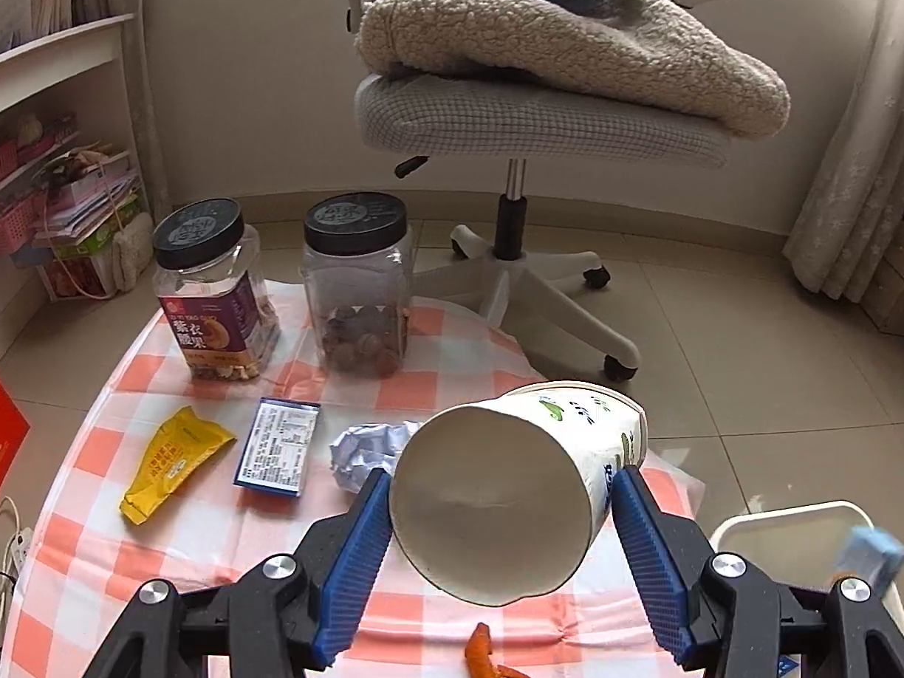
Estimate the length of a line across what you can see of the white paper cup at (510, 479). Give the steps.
Actual size ≈ 5.0 cm
Opposite edges: (422, 425), (598, 533)
Size in the image = sqrt((598 - 422)^2 + (533 - 425)^2) = 206 px
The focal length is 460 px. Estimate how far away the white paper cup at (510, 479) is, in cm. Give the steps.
Distance from the camera = focal length * actual size / size in the image = 460 * 5.0 / 206 = 11.2 cm
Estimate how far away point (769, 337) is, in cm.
102.3
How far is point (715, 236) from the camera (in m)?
1.324
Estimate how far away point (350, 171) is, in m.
1.139
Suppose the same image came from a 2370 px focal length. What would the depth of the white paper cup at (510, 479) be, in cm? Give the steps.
Distance from the camera = focal length * actual size / size in the image = 2370 * 5.0 / 206 = 57.5 cm
